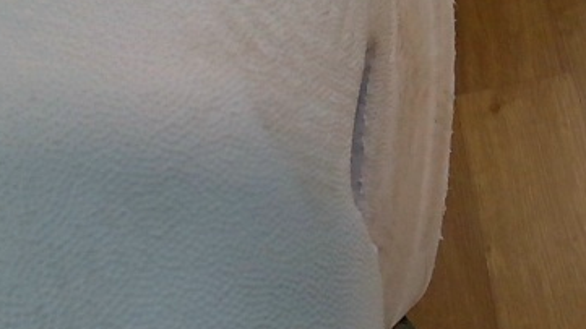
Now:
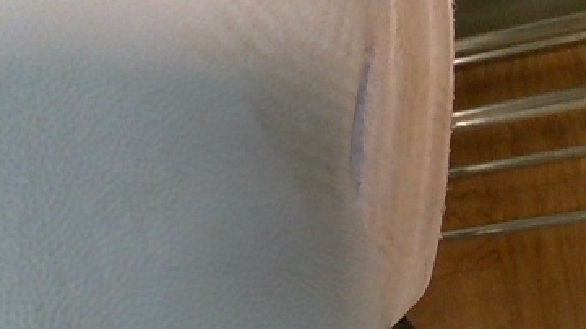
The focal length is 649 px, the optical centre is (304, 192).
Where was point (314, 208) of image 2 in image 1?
moved
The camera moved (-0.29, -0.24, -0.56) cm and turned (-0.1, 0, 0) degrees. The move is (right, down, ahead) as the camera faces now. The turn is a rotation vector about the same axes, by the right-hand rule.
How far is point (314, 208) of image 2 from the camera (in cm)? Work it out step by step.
In image 1: it moved, so can't triangulate
Depth ≈ 7.1 cm
